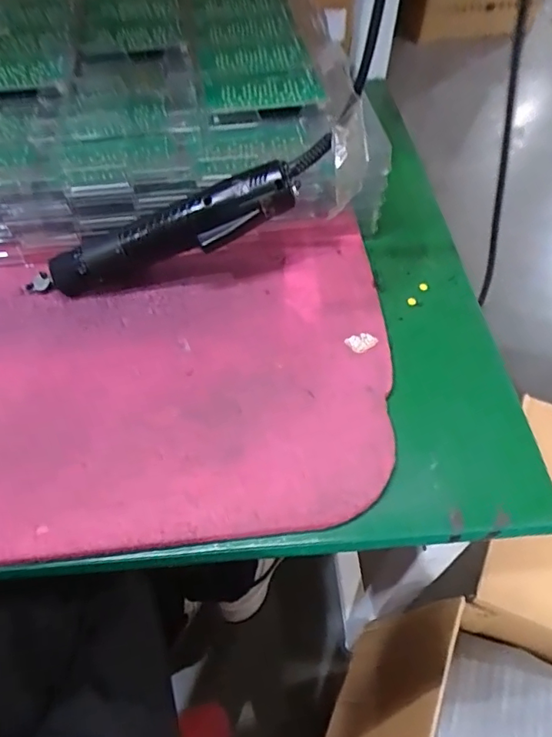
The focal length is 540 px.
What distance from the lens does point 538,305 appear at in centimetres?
147.9

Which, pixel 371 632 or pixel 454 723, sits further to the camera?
pixel 371 632

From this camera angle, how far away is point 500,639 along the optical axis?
598mm

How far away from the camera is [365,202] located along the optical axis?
18.26 inches

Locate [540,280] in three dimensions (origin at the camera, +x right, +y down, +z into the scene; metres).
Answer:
(0.730, -0.242, 1.496)

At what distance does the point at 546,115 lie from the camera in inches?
83.62

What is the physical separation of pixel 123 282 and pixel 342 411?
0.687ft

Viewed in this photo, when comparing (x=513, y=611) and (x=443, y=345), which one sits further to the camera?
(x=513, y=611)

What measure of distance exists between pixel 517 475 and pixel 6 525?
1.065 ft

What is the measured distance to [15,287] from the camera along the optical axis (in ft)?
1.452

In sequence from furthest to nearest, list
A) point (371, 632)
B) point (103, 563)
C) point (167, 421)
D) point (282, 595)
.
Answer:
point (282, 595) → point (371, 632) → point (167, 421) → point (103, 563)

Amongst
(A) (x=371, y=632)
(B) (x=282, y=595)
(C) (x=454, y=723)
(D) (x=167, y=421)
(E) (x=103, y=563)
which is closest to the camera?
(E) (x=103, y=563)

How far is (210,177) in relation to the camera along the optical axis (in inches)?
16.79

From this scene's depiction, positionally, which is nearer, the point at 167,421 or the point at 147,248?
the point at 167,421

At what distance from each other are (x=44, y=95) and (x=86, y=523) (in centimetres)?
40.6

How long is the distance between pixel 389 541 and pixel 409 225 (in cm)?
29.3

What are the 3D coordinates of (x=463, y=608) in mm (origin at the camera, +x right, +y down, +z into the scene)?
(191, 243, 550)

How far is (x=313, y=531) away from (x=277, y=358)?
0.127 meters

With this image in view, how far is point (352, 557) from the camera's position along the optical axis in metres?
0.965

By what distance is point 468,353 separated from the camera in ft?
1.401

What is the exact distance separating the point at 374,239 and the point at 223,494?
272 mm

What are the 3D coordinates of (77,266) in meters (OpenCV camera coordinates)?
(-0.157, -0.080, 0.429)

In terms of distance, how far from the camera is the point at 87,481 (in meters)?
0.341
